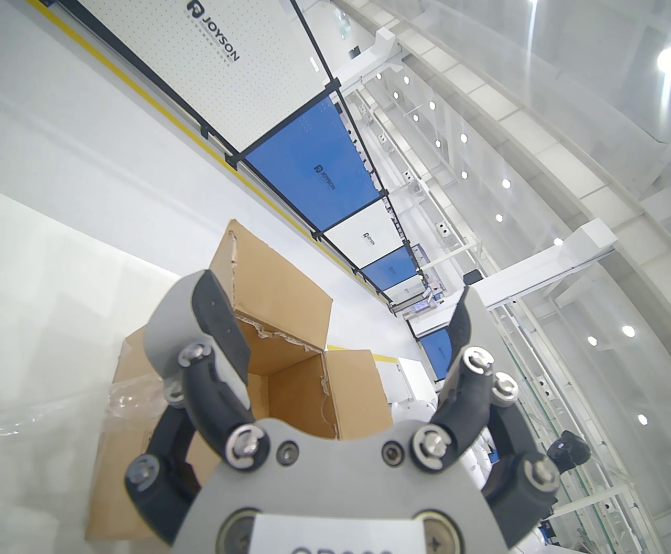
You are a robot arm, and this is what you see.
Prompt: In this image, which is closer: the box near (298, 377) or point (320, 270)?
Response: the box near (298, 377)

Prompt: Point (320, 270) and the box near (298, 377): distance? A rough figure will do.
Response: about 9 ft

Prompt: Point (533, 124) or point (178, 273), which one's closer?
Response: point (178, 273)

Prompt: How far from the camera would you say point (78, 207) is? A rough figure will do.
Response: about 3 ft

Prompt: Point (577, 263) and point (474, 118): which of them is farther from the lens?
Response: point (474, 118)

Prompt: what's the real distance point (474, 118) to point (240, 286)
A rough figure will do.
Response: about 34 ft

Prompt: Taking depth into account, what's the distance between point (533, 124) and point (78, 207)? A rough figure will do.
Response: about 32 ft

